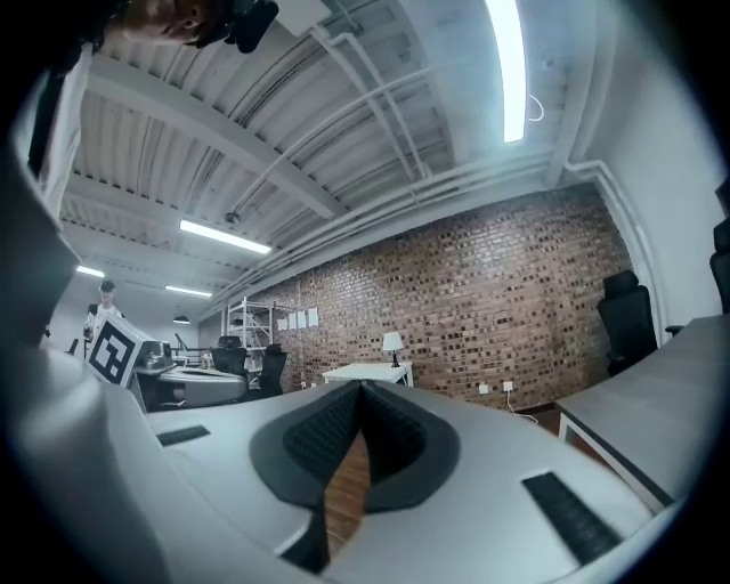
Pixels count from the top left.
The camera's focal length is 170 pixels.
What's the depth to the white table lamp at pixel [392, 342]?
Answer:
64 in
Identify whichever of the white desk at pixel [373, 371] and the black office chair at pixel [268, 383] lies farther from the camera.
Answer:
the black office chair
